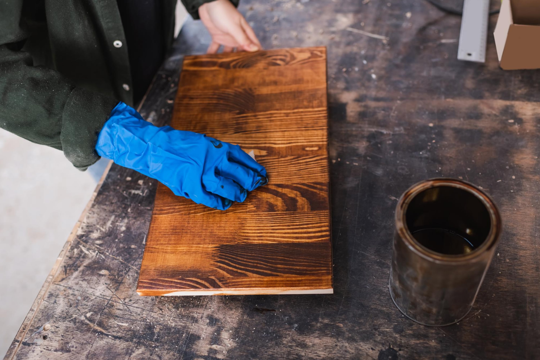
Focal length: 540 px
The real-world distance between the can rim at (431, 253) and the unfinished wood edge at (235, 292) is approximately 249 millimeters.
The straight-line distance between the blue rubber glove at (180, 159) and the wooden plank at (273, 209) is 139 millimeters.
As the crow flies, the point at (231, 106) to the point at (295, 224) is 231 millimeters.
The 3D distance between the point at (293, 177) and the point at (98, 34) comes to 374 millimeters.
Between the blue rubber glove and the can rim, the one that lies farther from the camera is the blue rubber glove.
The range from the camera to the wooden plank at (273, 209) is 699 millimeters.
